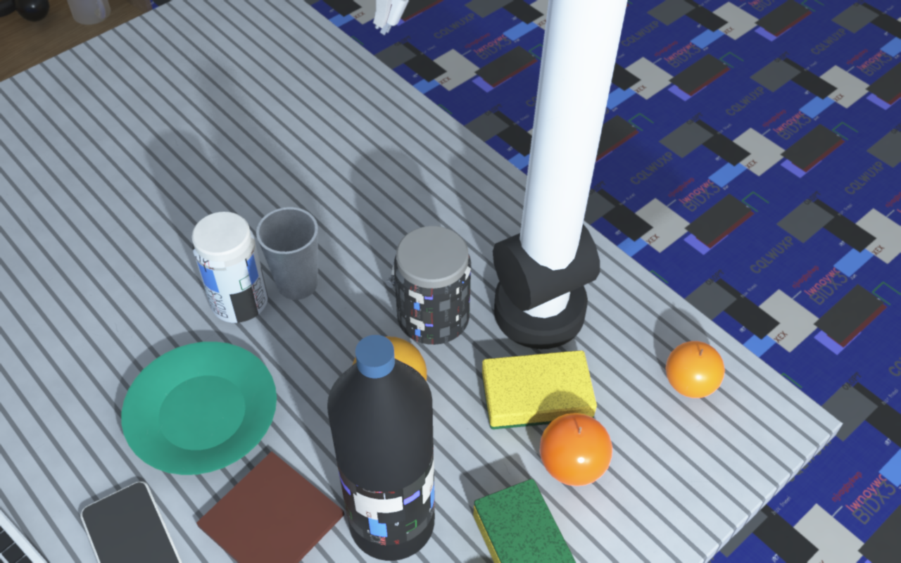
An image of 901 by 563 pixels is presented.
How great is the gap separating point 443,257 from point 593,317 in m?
0.215

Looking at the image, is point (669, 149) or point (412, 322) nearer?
point (412, 322)

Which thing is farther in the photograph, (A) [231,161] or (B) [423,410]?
(A) [231,161]

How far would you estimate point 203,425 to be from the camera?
1.081 metres

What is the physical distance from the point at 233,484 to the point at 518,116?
170.1 centimetres

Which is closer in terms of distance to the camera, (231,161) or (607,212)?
(231,161)

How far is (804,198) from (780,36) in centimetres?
60.9

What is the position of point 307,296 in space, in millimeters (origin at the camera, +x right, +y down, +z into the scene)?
(-171, 18, 1191)

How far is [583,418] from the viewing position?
3.346ft

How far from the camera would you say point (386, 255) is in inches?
48.45

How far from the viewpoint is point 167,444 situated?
1065mm

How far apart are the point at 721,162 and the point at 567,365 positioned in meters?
1.522

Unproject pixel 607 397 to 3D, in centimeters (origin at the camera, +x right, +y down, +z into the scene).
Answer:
(17.4, 12.9, 110.9)

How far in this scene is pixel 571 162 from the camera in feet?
3.038

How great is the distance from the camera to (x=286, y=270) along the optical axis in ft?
3.719

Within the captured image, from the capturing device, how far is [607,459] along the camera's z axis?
3.312ft

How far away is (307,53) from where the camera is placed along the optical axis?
4.796ft
